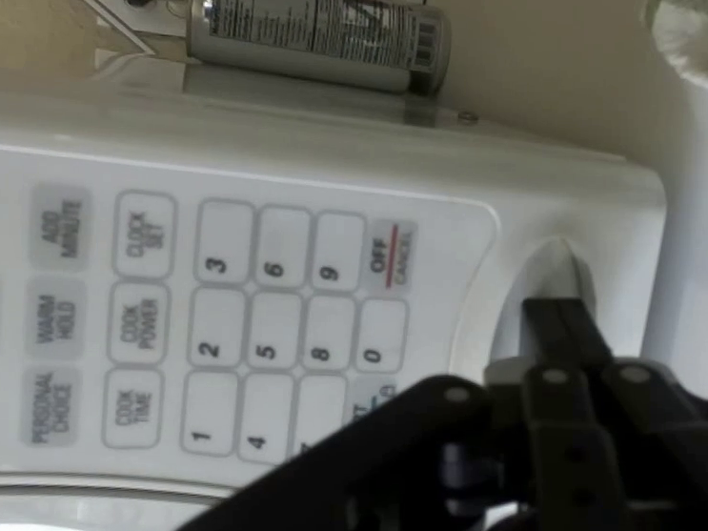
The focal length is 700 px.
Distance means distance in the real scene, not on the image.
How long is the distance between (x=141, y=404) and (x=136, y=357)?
0.011 metres

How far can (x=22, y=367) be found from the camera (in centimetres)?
15.3

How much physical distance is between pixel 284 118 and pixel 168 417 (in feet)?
0.236

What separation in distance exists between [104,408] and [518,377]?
0.090m

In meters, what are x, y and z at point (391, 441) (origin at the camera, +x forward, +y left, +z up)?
(0.104, -0.006, -0.026)

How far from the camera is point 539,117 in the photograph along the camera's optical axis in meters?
0.301

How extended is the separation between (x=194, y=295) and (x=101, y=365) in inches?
0.96

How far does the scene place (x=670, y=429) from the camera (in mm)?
97

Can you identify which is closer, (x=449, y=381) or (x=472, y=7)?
(x=449, y=381)

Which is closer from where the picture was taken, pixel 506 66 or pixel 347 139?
pixel 347 139

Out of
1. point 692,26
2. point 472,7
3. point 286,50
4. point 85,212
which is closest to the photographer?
point 85,212

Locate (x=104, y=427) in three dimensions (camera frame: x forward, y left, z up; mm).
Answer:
(158, 54, -35)

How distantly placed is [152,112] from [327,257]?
0.048 meters

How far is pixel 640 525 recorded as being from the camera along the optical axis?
0.085 metres

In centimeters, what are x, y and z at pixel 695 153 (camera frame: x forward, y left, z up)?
(19.2, -9.8, 3.2)

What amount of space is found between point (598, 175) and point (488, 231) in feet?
0.114

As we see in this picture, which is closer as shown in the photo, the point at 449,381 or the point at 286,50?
the point at 449,381

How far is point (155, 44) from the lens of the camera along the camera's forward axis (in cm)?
72.2

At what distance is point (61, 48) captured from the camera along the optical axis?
0.789 m

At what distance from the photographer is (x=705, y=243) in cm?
18.4

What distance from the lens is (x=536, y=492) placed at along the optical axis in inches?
3.35

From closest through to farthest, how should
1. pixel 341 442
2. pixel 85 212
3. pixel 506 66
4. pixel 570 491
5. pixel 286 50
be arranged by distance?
1. pixel 570 491
2. pixel 341 442
3. pixel 85 212
4. pixel 506 66
5. pixel 286 50

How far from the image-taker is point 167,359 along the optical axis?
15.8 centimetres
